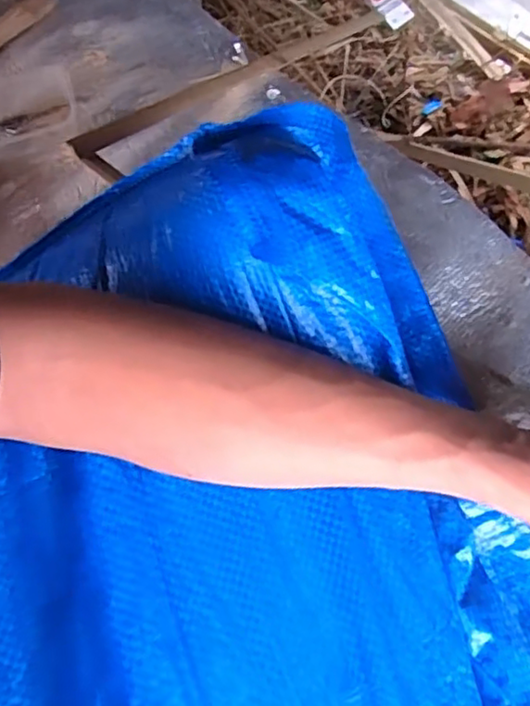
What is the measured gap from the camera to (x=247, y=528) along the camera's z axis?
1.179 feet

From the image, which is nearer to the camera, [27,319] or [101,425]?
[27,319]

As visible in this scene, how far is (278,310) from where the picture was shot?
0.35 meters

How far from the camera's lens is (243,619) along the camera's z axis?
0.35 m

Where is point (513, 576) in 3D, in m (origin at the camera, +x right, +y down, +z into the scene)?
(0.152, 0.131, 0.428)

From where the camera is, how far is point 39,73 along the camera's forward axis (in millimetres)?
598

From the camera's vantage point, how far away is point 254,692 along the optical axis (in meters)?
0.35

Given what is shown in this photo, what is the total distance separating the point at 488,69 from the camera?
1181 mm

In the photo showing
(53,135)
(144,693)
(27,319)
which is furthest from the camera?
(53,135)

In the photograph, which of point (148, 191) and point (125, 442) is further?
point (148, 191)

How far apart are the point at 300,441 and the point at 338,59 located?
1045 mm

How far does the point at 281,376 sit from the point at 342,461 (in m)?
0.06

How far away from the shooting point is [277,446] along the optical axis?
0.32 metres

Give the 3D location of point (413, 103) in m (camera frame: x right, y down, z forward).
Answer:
(0.279, -0.468, 1.132)

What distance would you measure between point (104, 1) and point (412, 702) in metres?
0.67

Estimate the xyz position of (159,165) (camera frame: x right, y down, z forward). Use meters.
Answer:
(-0.062, -0.112, 0.363)

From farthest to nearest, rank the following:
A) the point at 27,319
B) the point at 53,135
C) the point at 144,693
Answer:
the point at 53,135 → the point at 144,693 → the point at 27,319

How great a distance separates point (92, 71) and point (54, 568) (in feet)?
1.63

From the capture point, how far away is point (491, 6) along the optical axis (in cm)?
128.7

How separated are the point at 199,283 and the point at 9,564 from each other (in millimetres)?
175

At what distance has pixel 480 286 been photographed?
0.57 meters

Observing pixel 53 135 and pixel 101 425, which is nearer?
pixel 101 425
